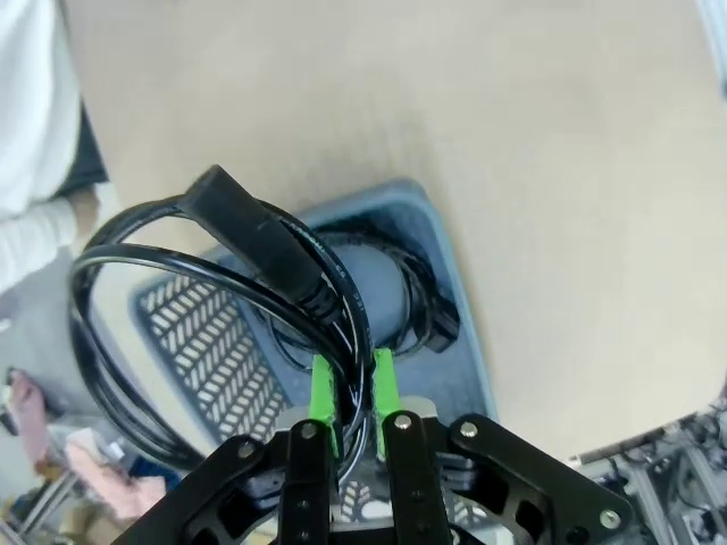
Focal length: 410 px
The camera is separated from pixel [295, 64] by 30.1 cm.
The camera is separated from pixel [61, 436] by 182.9 cm.
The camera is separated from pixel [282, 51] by 29.8 cm.
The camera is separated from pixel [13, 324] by 177.7 cm.
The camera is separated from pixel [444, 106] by 30.0 cm.
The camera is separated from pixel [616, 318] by 34.7 cm.
